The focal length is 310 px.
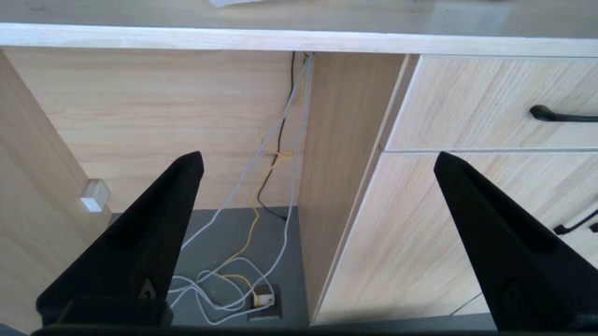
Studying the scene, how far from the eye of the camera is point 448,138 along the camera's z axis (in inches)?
12.55

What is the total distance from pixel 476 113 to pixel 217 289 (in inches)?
38.93

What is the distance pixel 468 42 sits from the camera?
0.23 metres

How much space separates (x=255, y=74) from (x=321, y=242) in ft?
1.52

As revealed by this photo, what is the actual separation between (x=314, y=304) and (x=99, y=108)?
0.81 m

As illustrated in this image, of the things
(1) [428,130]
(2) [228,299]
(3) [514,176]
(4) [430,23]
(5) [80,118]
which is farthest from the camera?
(2) [228,299]

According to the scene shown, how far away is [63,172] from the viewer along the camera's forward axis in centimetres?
91.6

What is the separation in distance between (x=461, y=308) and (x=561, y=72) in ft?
2.54

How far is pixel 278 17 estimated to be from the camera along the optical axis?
9.10 inches

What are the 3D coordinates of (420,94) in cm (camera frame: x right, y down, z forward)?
(11.1, -7.9, 28.5)

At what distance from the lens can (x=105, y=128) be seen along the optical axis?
90.5 centimetres

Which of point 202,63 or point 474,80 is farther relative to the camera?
point 202,63

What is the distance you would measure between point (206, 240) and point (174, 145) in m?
0.38

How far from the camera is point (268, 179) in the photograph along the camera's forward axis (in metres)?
1.13

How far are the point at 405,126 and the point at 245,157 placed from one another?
77.9 cm

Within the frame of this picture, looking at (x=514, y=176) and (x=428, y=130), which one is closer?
(x=428, y=130)

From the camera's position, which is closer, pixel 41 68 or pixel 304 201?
pixel 41 68

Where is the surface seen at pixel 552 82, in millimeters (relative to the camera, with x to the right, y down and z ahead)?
(217, -85, 266)

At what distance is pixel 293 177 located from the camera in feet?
3.70

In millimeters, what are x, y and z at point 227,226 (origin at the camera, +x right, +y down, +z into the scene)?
(-279, 179, 1192)

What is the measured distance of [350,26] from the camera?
221 millimetres

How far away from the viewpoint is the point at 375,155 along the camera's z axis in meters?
0.39

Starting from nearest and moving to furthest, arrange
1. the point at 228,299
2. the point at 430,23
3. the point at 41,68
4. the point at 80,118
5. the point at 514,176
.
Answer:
the point at 430,23, the point at 514,176, the point at 41,68, the point at 80,118, the point at 228,299
